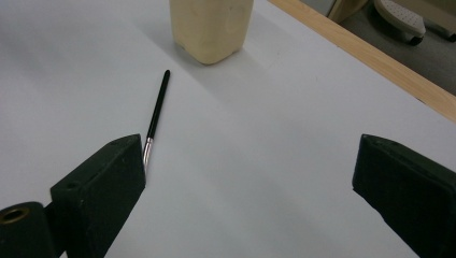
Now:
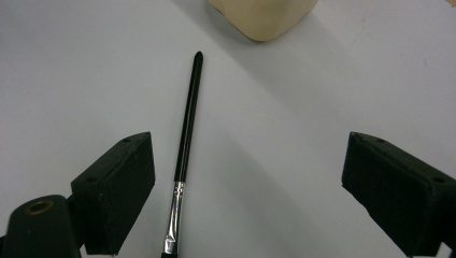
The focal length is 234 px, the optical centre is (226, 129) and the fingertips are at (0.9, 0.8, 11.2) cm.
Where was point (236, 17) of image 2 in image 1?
[192, 50]
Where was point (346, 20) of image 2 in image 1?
[266, 53]
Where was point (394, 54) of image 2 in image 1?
[296, 73]
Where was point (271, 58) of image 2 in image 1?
[216, 74]
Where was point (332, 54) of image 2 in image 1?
[256, 72]
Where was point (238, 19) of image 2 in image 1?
[193, 51]
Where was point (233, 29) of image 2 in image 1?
[192, 58]
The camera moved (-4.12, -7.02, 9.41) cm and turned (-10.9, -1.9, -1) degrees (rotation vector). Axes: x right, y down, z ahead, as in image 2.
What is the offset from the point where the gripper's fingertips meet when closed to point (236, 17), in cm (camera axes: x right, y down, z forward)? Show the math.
Same point in image 1: (192, 50)
Lens distortion: small
Without the rotation = (192, 50) rotated by (10.9, 1.9, 1) degrees = (199, -4)
Disparity in x = 199 - 236 = -37 px
Pixels from centre = 199 - 226 = -27 px
Depth = (focal length * move right - pixels from centre * move ahead) / disparity = (234 * (-4.12) - (-27) * 9.41) / (-37) = (-964.08 - (-254.07)) / (-37) = -710.01 / (-37) = 19.2 cm
Right of the camera = (x - centre x) * depth / focal length = (236 - 226) * 19.2 / 234 = 0.8 cm
Down from the camera = (y - centre y) * depth / focal length = (17 - 129) * 19.2 / 234 = -9.2 cm
From the fingertips = (right, down, depth) - fingertips = (0.8, -9.2, 19.2) - (0.9, 0.8, 11.2) = (-0.1, -10.0, 8.0) cm
If I closed now, would that point be between the fingertips? no
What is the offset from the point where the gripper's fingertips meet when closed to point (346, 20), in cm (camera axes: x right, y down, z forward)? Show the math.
Same point in image 1: (266, 53)
Lens distortion: small
Without the rotation = (266, 53) rotated by (10.9, 1.9, 1) degrees = (280, 0)
Disparity in x = 280 - 346 = -66 px
Pixels from centre = 280 - 226 = 54 px
Depth = (focal length * move right - pixels from centre * move ahead) / disparity = (234 * (-4.12) - 54 * 9.41) / (-66) = (-964.08 - 508.14) / (-66) = -1472.22 / (-66) = 22.3 cm
Right of the camera = (x - centre x) * depth / focal length = (346 - 226) * 22.3 / 234 = 11.4 cm
Down from the camera = (y - centre y) * depth / focal length = (20 - 129) * 22.3 / 234 = -10.4 cm
From the fingertips = (right, down, depth) - fingertips = (11.4, -10.4, 22.3) - (0.9, 0.8, 11.2) = (10.5, -11.2, 11.1) cm
If I closed now, would that point be between the fingertips? no
